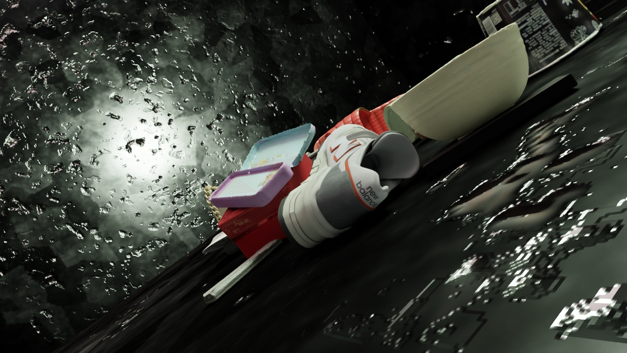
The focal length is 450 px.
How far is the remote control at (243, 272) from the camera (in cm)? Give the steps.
Opposite edges: (204, 301), (281, 240)
Physical size across the view ≈ 13.5 cm
Apparent size = √((281 − 204)² + (301 − 240)²) = 98 px
Distance from the camera = focal length × physical size ÷ apparent size = 450 × 13.5 ÷ 98 = 62.0 cm
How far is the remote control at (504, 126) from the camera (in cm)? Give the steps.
Opposite edges: (423, 173), (574, 78)
Physical size across the view ≈ 16.9 cm
Apparent size = √((574 − 423)² + (173 − 78)²) = 178 px
Distance from the camera = focal length × physical size ÷ apparent size = 450 × 16.9 ÷ 178 = 42.7 cm
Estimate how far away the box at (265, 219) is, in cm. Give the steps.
Opposite edges: (220, 229), (312, 163)
Physical size across the view ≈ 18.5 cm
Apparent size = √((312 − 220)² + (229 − 163)²) = 113 px
Distance from the camera = focal length × physical size ÷ apparent size = 450 × 18.5 ÷ 113 = 73.7 cm
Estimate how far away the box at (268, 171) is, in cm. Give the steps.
Opposite edges: (307, 123), (235, 207)
Physical size across the view ≈ 17.7 cm
Apparent size = √((307 − 235)² + (207 − 123)²) = 111 px
Distance from the camera = focal length × physical size ÷ apparent size = 450 × 17.7 ÷ 111 = 71.8 cm
